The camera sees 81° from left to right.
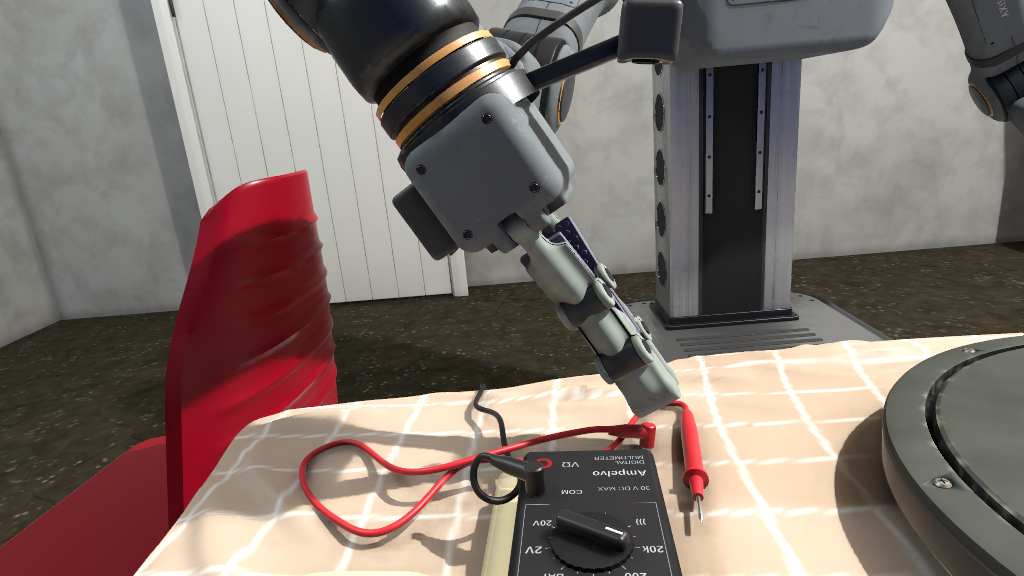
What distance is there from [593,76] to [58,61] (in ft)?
6.04

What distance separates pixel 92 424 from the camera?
1409 millimetres

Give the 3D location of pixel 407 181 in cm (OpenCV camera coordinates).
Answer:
(-36.1, -36.8, 206.4)

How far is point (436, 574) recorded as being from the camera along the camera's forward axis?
230mm

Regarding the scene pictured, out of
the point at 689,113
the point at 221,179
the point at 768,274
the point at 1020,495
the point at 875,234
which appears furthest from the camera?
the point at 875,234

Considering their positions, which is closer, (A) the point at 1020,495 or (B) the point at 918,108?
(A) the point at 1020,495

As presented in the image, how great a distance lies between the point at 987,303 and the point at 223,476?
1993mm

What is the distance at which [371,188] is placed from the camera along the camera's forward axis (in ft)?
6.79

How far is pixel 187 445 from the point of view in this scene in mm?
411

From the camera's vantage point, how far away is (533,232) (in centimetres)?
24.9

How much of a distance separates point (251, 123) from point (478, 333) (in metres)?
1.06

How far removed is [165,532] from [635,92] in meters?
1.93

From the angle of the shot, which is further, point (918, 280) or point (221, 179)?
point (221, 179)

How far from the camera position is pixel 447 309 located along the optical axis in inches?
79.71

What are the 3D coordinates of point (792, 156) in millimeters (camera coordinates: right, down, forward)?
(434, -204, 925)

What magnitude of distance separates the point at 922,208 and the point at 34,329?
3289 millimetres

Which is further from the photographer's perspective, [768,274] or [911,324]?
[911,324]

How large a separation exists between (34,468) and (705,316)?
1.37m

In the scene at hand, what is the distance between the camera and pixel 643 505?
21.8cm

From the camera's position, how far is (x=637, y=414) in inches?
11.17

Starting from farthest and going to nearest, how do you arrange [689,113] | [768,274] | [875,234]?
1. [875,234]
2. [768,274]
3. [689,113]

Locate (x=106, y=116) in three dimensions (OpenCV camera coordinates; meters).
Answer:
(-1.429, -0.604, 2.105)

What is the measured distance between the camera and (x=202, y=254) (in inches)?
16.45
